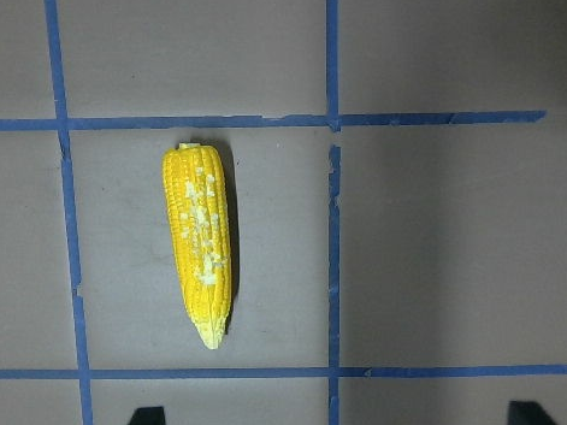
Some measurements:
The gripper-frame move from the fingertips to the corn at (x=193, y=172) is 9.2cm left, 6.0cm up and 30.0cm forward.
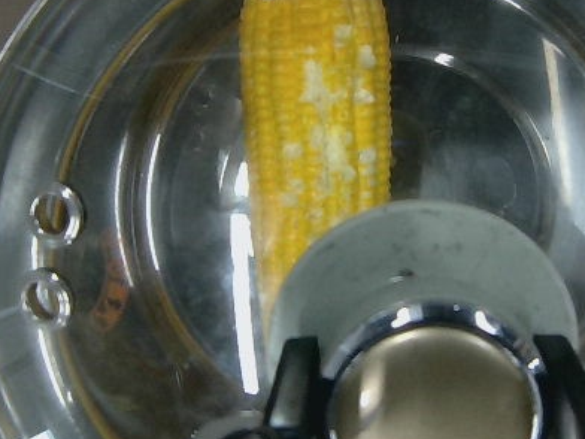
The gripper-frame move from the fingertips to the corn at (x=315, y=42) is 3.0cm left, 7.6cm up and 6.5cm forward.
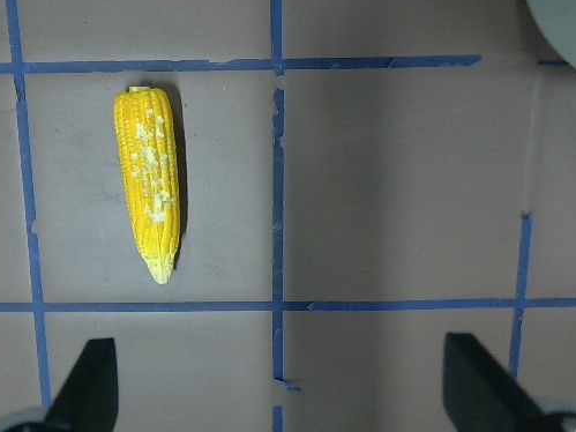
The gripper-frame move from the fingertips to the corn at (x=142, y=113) is 9.2cm left, 6.0cm up and 30.0cm forward.
